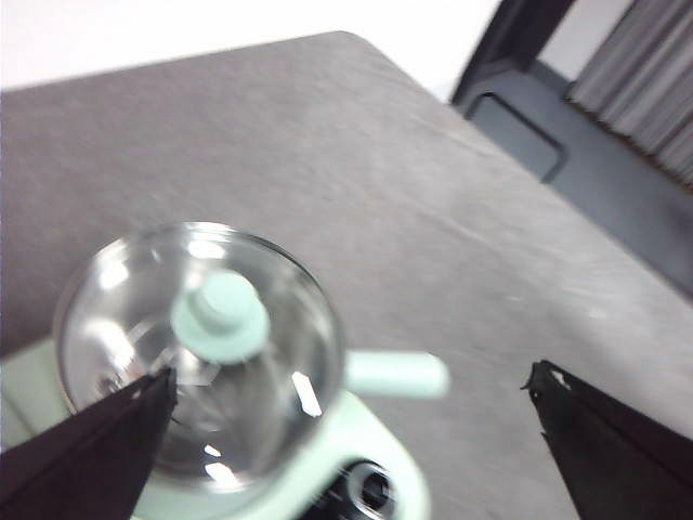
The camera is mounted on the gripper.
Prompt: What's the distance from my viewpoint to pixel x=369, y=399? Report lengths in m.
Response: It's roughly 0.453 metres from the lens.

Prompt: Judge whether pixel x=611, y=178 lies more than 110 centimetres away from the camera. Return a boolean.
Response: True

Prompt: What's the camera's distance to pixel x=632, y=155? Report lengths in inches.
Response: It's 115.8 inches away.

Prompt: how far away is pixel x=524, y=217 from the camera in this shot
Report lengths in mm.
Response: Estimated at 723 millimetres.

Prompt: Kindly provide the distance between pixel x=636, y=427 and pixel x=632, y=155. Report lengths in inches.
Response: It's about 131.4 inches.

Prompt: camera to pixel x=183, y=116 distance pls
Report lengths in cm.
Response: It's roughly 58.9 centimetres from the lens.

